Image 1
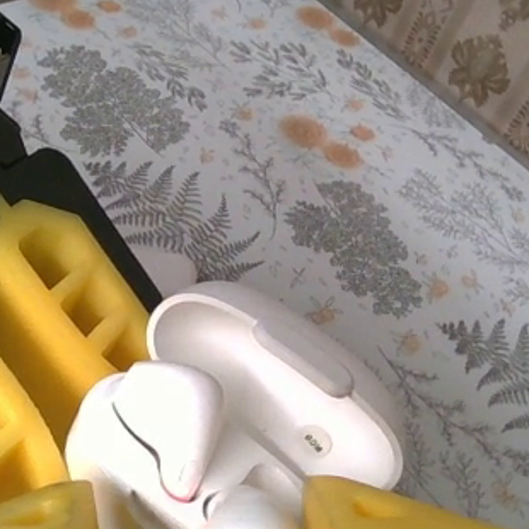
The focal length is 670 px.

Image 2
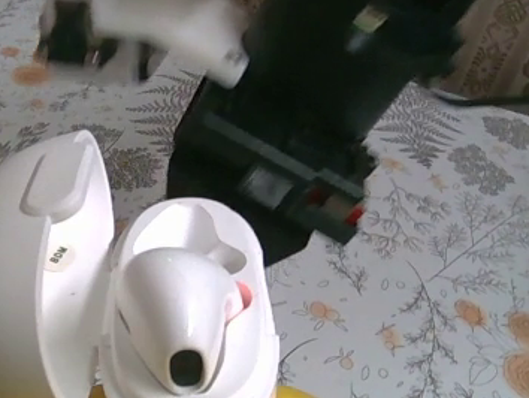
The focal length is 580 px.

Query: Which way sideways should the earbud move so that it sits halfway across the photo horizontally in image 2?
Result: right
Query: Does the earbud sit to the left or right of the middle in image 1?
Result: left
